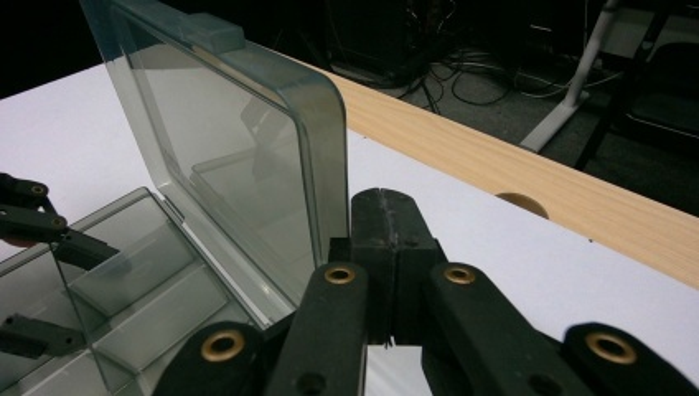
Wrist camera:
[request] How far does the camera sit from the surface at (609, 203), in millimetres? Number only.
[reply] 295
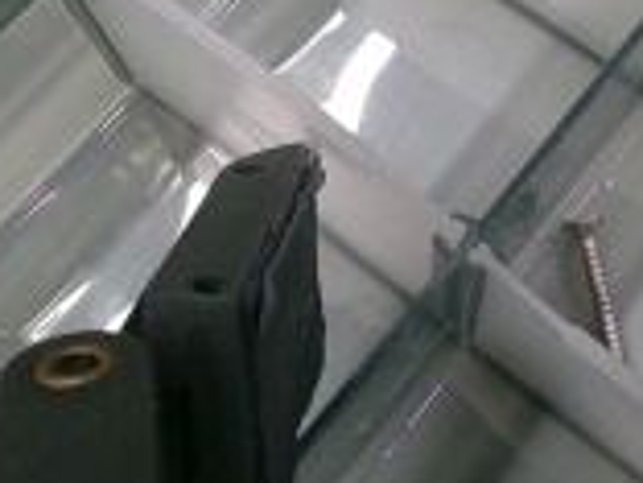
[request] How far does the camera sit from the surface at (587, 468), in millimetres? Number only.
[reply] 118
